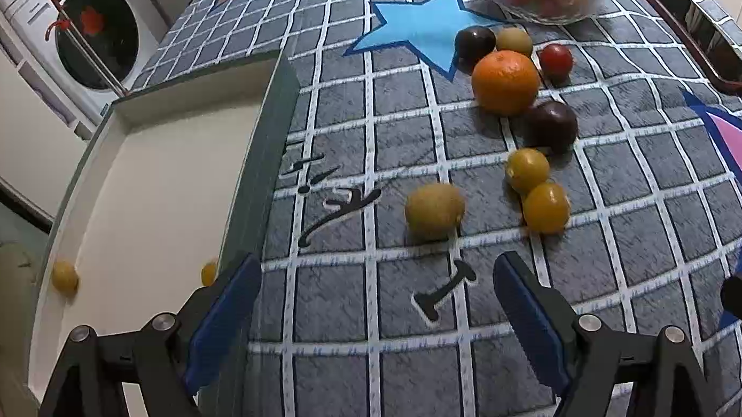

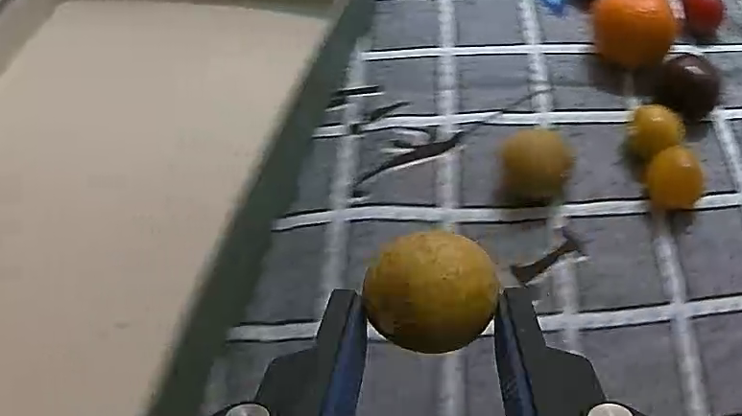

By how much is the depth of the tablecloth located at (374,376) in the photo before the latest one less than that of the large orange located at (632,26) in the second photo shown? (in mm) 113
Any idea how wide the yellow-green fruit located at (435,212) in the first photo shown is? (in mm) 27
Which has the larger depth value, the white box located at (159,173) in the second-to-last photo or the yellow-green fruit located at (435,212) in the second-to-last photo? white box
